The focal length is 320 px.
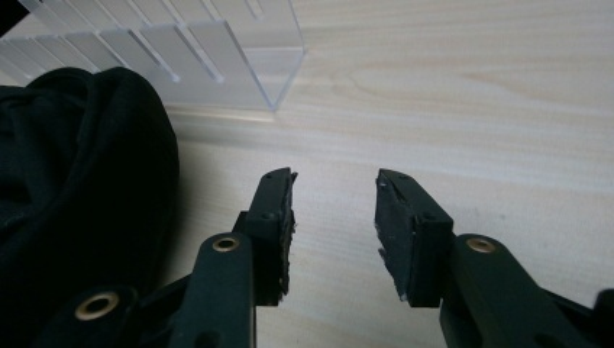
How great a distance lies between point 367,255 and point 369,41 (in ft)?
0.487

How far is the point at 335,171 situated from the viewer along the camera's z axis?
16.8 centimetres

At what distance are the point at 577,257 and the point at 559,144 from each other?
0.171 ft

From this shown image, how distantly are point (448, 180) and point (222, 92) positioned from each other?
0.492 ft

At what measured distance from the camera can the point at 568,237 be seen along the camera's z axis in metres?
0.122

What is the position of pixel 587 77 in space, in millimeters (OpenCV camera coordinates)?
(139, -47, 155)

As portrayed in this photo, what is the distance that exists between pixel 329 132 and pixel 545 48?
0.126 metres

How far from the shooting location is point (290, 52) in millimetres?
233

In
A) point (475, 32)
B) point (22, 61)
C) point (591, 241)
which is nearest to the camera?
point (591, 241)

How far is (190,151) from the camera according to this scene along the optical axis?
0.209 m

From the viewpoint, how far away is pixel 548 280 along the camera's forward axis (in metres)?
0.117

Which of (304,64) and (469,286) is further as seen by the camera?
(304,64)

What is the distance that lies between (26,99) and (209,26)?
10.7cm

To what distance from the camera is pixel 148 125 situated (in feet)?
0.524

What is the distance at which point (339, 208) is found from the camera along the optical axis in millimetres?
157

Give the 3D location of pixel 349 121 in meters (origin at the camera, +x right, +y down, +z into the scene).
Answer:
(0.025, -0.030, 0.183)

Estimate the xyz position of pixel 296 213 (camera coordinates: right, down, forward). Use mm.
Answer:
(-5, 21, 162)

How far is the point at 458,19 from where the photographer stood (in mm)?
202

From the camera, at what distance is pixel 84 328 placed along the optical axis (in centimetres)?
5.0

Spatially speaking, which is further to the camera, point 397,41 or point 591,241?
point 397,41

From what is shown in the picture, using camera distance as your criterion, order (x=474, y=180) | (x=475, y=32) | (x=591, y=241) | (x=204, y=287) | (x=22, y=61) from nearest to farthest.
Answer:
1. (x=204, y=287)
2. (x=591, y=241)
3. (x=474, y=180)
4. (x=475, y=32)
5. (x=22, y=61)

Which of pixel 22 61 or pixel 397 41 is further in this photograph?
pixel 22 61

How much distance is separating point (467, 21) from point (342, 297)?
0.609 feet
